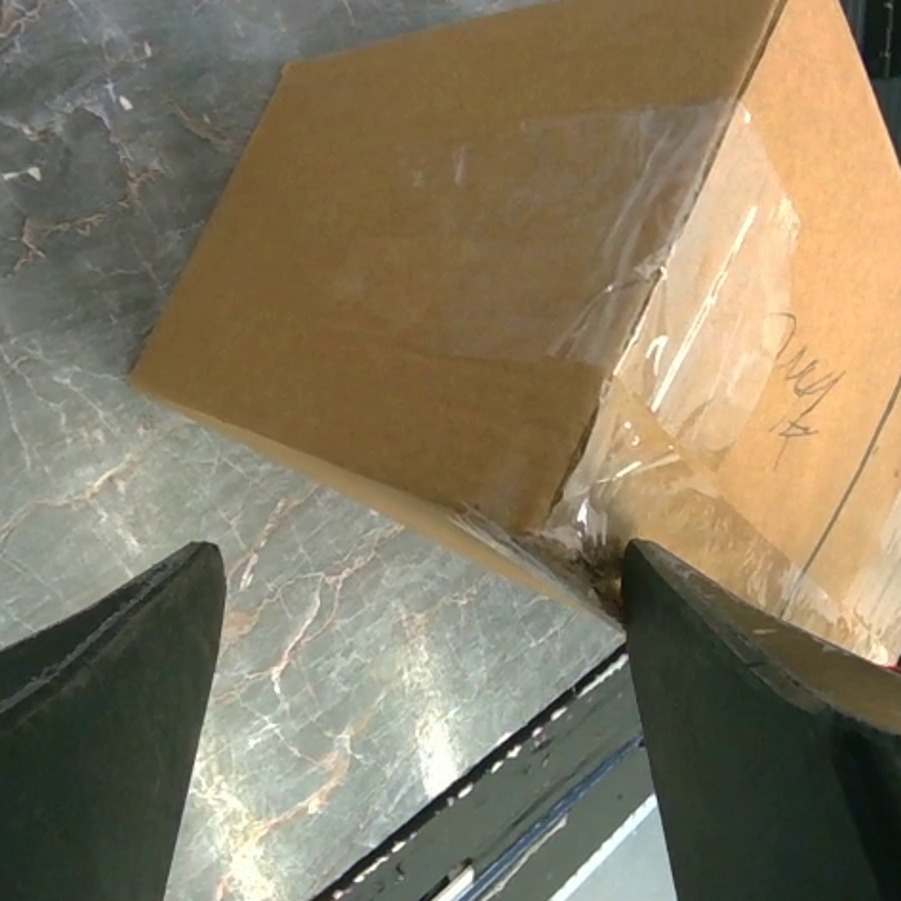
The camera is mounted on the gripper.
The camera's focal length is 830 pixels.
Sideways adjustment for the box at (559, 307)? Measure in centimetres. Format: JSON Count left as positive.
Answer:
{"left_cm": -2.4}
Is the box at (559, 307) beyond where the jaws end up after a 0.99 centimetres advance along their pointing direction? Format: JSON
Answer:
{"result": true}
